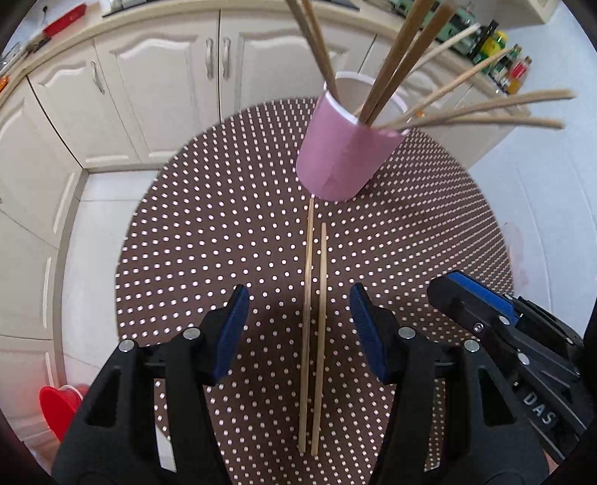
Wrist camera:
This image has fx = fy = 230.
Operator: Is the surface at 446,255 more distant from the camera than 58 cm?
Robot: no
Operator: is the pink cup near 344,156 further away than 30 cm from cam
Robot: no
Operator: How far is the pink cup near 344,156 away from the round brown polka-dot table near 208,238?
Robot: My estimate is 13.7 cm.
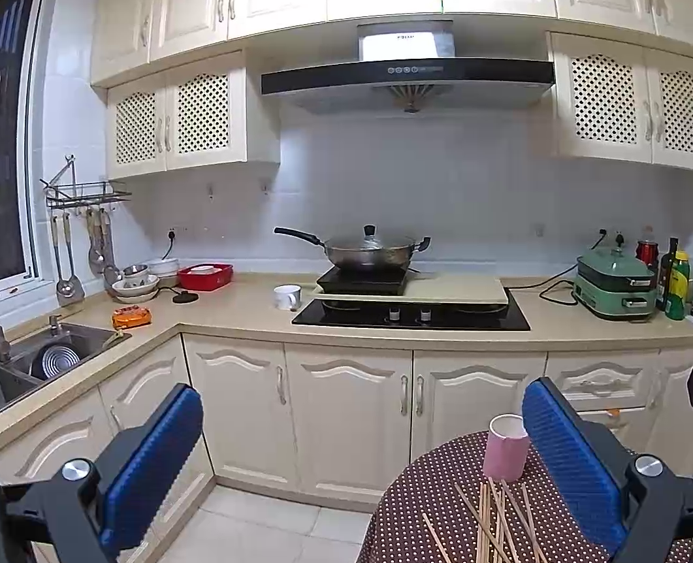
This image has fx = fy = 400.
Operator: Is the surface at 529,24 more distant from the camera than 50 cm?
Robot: yes
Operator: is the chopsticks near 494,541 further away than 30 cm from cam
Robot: yes
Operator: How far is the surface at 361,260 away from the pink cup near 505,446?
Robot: My estimate is 81.4 cm.
